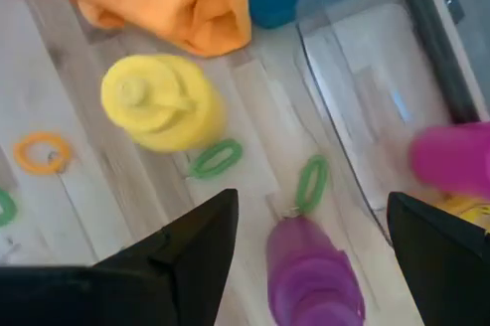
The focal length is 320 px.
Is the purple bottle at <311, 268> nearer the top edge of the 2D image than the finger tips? no
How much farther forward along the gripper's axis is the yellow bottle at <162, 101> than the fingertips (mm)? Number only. 88
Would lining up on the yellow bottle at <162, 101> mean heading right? no
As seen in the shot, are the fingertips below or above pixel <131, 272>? above
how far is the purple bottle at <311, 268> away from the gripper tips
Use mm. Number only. 156
